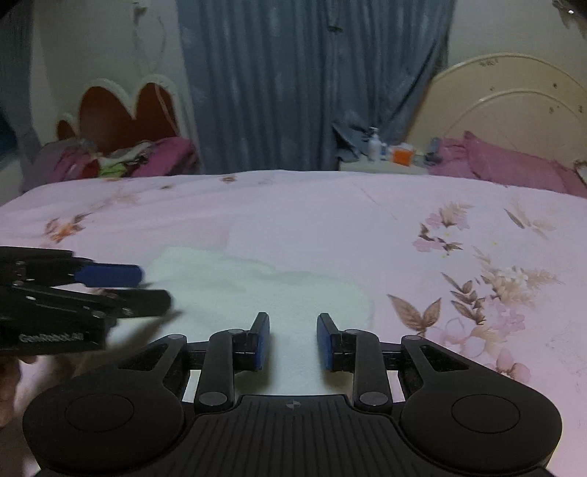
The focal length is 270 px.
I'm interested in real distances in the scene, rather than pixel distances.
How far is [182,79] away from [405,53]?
1.175 m

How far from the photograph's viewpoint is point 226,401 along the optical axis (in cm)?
5.6

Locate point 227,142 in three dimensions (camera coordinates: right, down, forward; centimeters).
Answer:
(-36.5, -61.1, 138.6)

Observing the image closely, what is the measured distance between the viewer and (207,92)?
3.952 feet

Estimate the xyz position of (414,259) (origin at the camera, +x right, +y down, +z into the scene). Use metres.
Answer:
(0.125, 0.006, 0.264)

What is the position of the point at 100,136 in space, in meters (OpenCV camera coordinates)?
(-1.358, -0.822, 1.425)

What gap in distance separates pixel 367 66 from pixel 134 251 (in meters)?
1.259

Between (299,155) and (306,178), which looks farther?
(299,155)

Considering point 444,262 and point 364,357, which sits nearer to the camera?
point 364,357

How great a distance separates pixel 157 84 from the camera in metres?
1.214

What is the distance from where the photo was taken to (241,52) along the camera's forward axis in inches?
41.23

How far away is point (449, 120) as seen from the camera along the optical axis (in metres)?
1.084

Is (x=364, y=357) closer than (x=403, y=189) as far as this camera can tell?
Yes

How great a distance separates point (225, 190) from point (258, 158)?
1.138 m

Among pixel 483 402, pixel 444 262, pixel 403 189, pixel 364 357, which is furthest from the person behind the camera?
pixel 403 189

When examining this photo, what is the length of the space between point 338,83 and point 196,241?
1166 millimetres

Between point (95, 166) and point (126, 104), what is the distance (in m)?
0.522

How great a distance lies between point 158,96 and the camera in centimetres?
125.6

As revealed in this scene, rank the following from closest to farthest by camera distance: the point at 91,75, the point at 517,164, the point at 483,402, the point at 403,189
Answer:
the point at 483,402 → the point at 403,189 → the point at 517,164 → the point at 91,75

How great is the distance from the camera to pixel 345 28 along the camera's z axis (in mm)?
900

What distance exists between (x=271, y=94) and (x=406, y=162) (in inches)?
29.16

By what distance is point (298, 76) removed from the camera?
1100 mm

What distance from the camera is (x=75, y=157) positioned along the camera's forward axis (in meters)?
1.250
